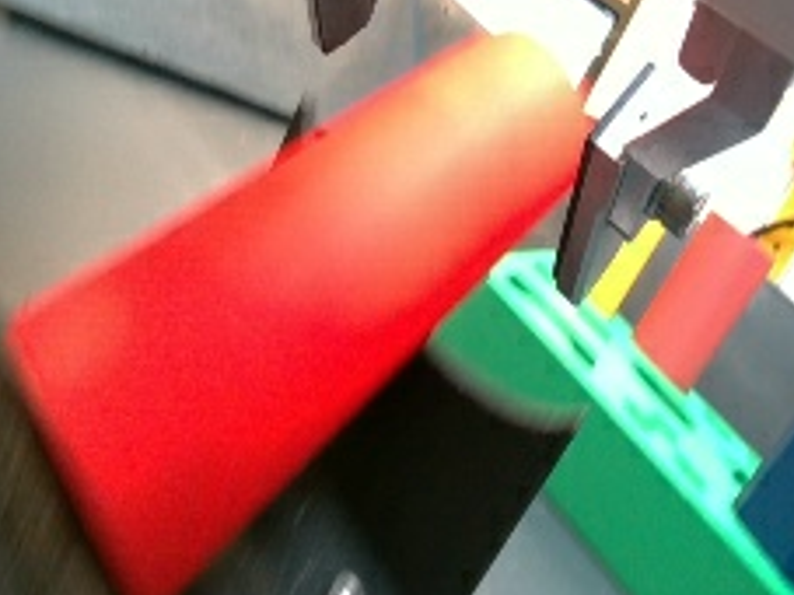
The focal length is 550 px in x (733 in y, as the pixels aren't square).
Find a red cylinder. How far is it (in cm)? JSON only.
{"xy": [180, 383], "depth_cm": 9.3}
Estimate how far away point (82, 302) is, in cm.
9.5
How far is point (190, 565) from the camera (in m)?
0.098
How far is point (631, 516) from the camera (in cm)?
26.4
